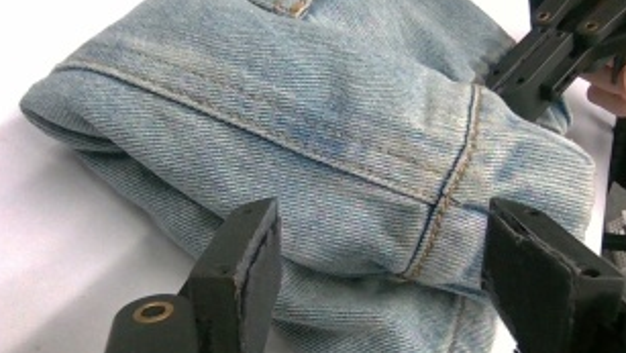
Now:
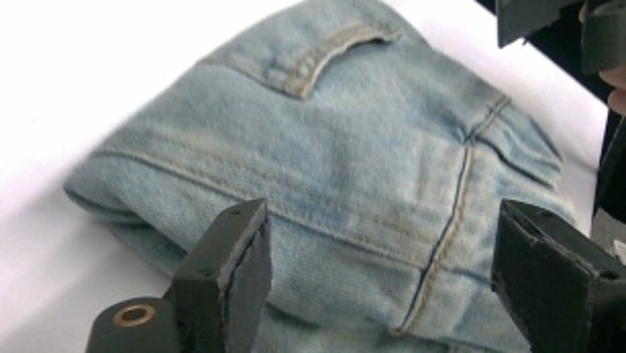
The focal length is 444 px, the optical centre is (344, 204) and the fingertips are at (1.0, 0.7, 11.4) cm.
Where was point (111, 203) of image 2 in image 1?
[75, 124]
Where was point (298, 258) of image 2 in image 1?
[291, 190]
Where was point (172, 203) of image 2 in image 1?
[145, 123]
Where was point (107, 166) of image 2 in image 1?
[69, 81]
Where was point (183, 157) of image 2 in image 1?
[158, 72]
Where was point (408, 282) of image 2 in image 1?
[415, 219]
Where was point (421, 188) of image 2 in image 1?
[429, 116]
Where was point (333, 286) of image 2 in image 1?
[329, 223]
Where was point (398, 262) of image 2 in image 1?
[404, 195]
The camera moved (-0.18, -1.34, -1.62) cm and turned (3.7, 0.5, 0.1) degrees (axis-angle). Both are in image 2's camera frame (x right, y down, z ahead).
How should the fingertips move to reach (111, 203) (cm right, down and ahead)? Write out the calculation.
Match in image 1: (75, 124)
Lens distortion: small
Without the rotation = (75, 124) rotated by (-3.7, -0.5, -0.1) degrees = (72, 153)
Disparity in y = 153 - 203 = -50 px
Pixels from centre = 153 - 204 = -51 px
Depth = (focal length * move down - pixels from centre * move ahead) / disparity = (444 * (-1.34) - (-51) * (-1.62)) / (-50) = (-594.96 - 82.62) / (-50) = -677.58 / (-50) = 13.6 cm
Right of the camera = (x - centre x) * depth / focal length = (111 - 344) * 13.6 / 444 = -7.1 cm
Down from the camera = (y - centre y) * depth / focal length = (203 - 204) * 13.6 / 444 = 0.0 cm
Offset = (right, down, depth) - fingertips = (-7.1, 0.0, 13.6) - (1.0, 0.7, 11.4) = (-8.1, -0.7, 2.2) cm
If I closed now, would that point be between the fingertips? no
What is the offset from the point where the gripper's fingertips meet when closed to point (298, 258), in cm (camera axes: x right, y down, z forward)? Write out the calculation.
Match in image 1: (291, 190)
Lens distortion: small
Without the rotation = (291, 190) rotated by (-3.7, -0.5, -0.1) degrees = (287, 219)
Disparity in y = 219 - 258 = -39 px
Pixels from centre = 219 - 204 = 15 px
Depth = (focal length * move down - pixels from centre * move ahead) / disparity = (444 * (-1.34) - 15 * (-1.62)) / (-39) = (-594.96 - (-24.3)) / (-39) = -570.66 / (-39) = 14.6 cm
Right of the camera = (x - centre x) * depth / focal length = (298 - 344) * 14.6 / 444 = -1.5 cm
Down from the camera = (y - centre y) * depth / focal length = (258 - 204) * 14.6 / 444 = 1.8 cm
Offset = (right, down, depth) - fingertips = (-1.5, 1.8, 14.6) - (1.0, 0.7, 11.4) = (-2.5, 1.1, 3.2) cm
If I closed now, would that point be between the fingertips? no
